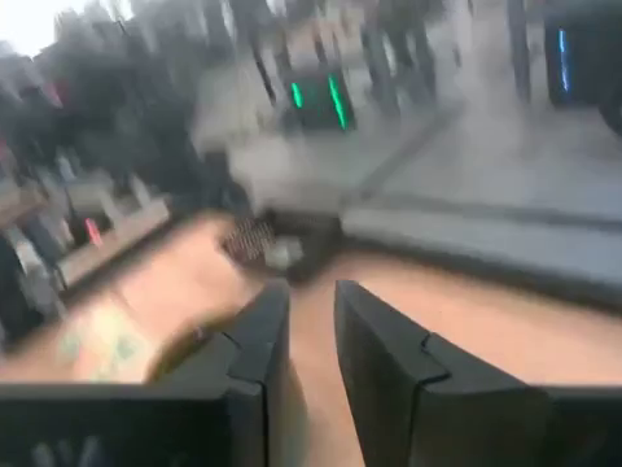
Tell me how far into the scene the spot at pixel (345,18) sits, measured from the camera. Use mm. Digits only. 3256
depth of the spot at pixel (408,440)
Use mm. Digits only. 70
The spot at pixel (423,25) is how far from the camera? Use mm. Digits only. 3287
